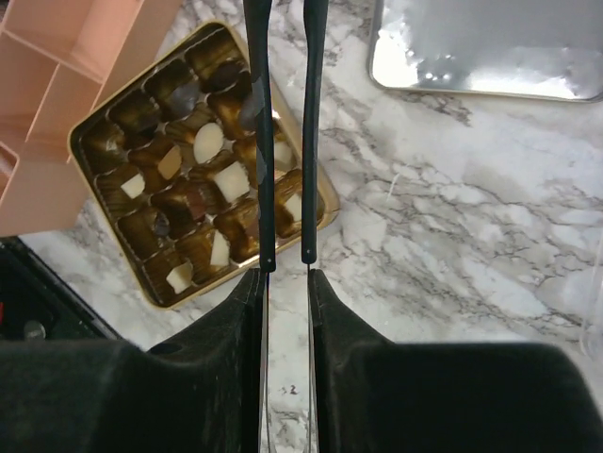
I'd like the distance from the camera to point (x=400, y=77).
The depth is 11.9 in.
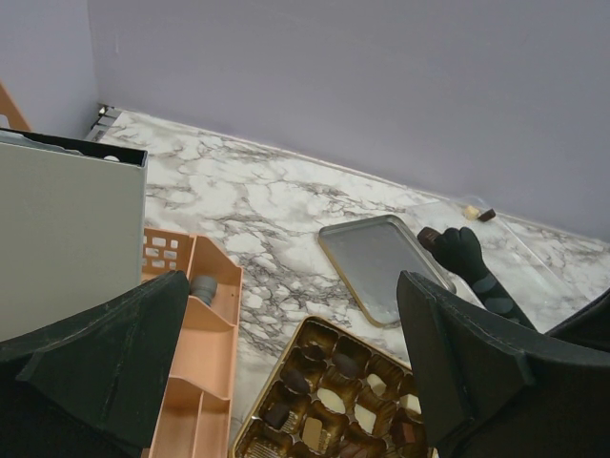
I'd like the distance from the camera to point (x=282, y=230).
The depth is 23.5 in.
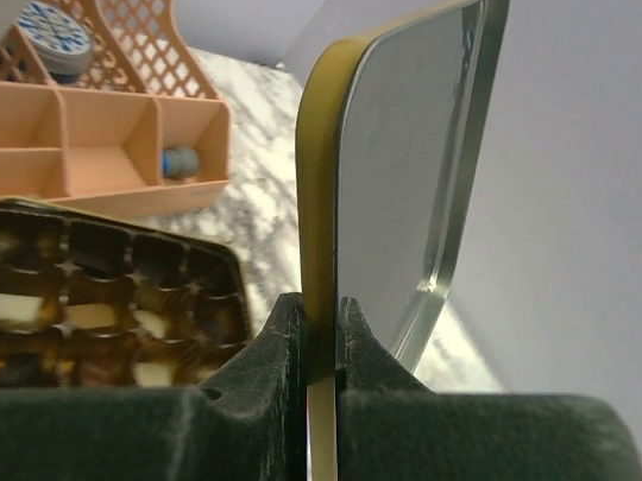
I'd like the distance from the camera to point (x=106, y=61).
The depth is 16.7 in.
